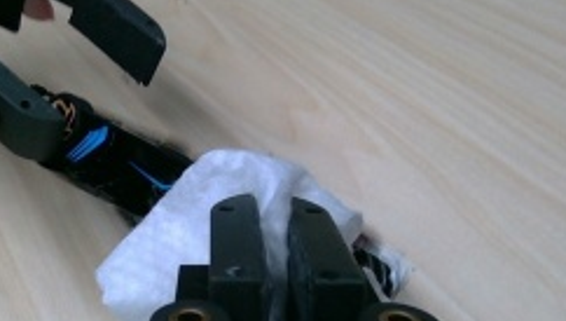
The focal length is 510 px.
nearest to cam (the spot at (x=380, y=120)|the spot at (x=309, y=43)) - The spot at (x=380, y=120)
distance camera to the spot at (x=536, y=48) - 263 millimeters
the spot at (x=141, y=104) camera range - 260 millimeters
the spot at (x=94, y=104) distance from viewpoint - 263 millimeters
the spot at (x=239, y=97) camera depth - 256 millimeters
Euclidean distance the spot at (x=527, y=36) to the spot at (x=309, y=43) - 105 millimeters
